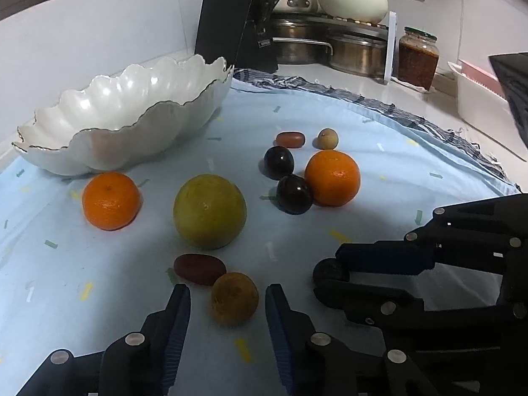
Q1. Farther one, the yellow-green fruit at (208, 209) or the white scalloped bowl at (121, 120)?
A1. The white scalloped bowl.

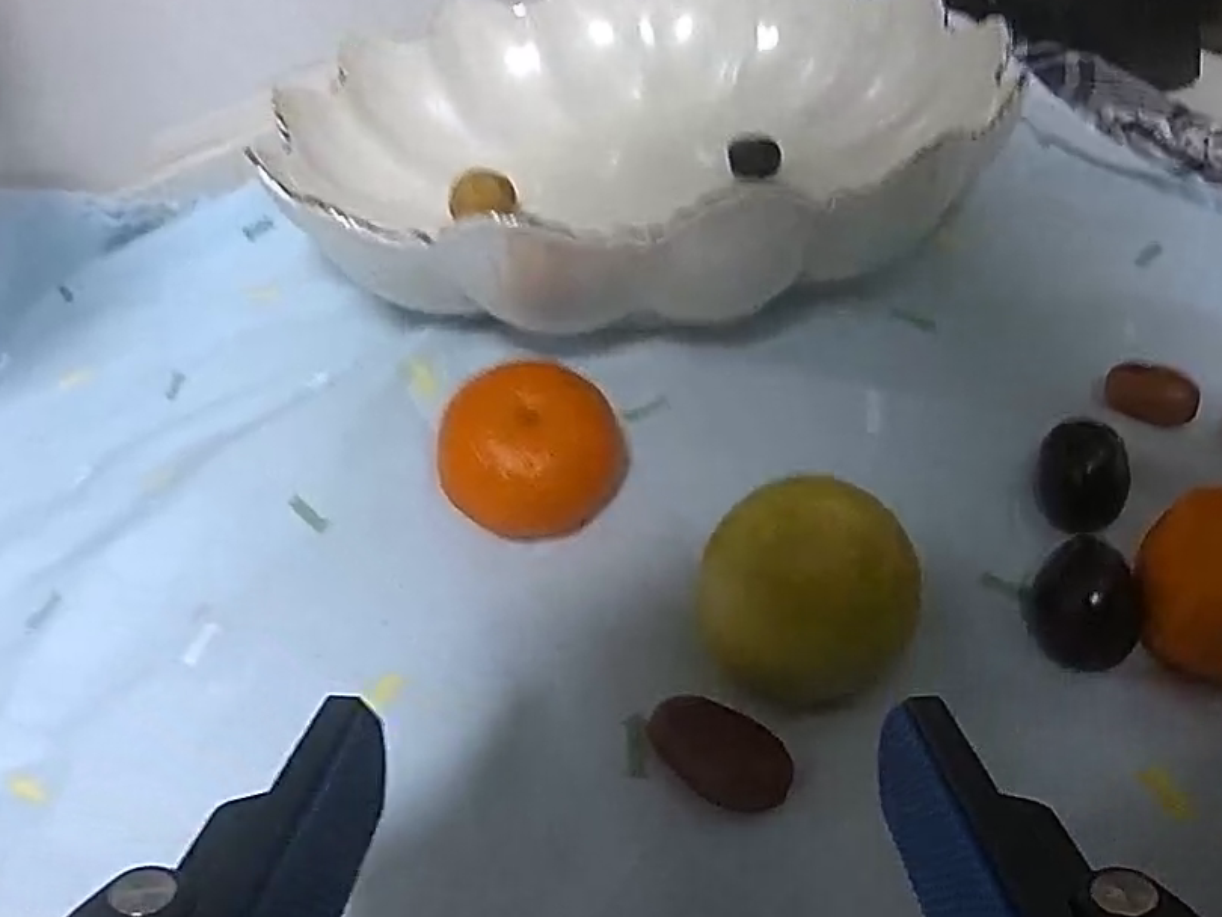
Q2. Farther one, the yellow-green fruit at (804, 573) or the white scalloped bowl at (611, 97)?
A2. The white scalloped bowl.

